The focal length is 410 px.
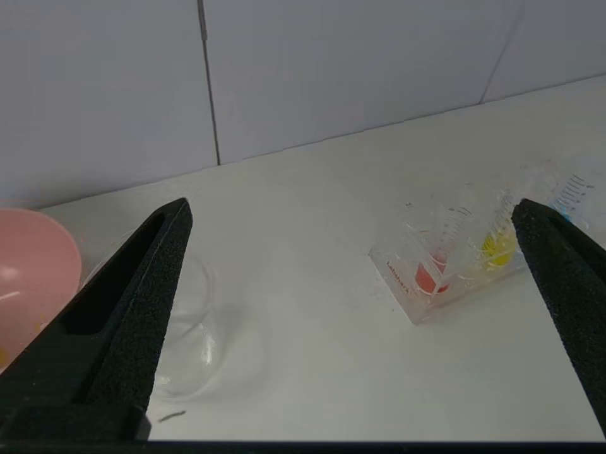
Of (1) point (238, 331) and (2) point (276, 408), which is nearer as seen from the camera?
(2) point (276, 408)

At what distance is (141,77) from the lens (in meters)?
0.36

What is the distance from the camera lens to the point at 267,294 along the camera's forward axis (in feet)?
1.25

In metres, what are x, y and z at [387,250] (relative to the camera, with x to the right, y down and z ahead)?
(0.081, 0.022, 0.385)

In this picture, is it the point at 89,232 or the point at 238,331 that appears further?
the point at 89,232

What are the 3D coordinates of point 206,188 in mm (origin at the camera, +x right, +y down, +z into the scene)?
(-107, -42, 457)

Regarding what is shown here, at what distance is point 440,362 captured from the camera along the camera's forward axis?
1.149 ft

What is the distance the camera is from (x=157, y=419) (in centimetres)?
31.2

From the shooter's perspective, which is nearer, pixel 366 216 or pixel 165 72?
pixel 165 72

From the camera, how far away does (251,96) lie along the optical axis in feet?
1.40

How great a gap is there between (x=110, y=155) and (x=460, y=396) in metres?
0.39

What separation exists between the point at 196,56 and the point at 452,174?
31.9 cm

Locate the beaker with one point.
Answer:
(190,334)

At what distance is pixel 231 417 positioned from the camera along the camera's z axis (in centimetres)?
31.6

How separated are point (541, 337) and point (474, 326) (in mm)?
63

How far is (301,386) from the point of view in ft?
1.09

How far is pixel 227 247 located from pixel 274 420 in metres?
0.17

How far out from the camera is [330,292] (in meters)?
0.39
